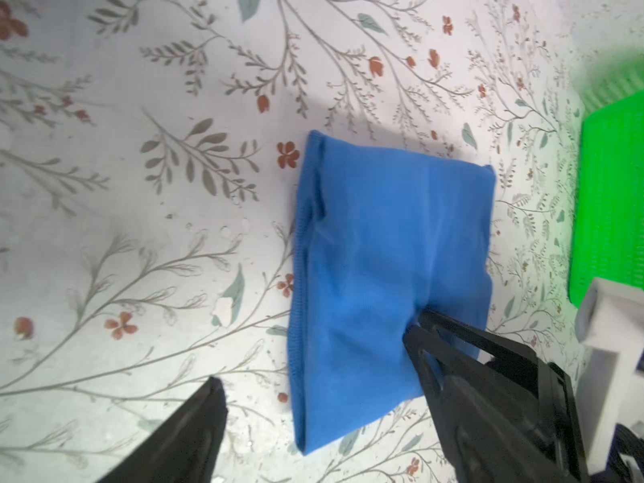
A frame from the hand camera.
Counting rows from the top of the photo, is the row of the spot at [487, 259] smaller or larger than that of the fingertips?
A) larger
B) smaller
B) smaller

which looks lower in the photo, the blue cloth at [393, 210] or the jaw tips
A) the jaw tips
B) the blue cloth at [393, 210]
A) the jaw tips

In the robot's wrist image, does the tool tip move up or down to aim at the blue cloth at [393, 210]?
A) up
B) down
A) up

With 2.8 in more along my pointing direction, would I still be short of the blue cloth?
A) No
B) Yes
B) Yes

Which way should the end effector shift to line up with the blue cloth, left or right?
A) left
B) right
B) right

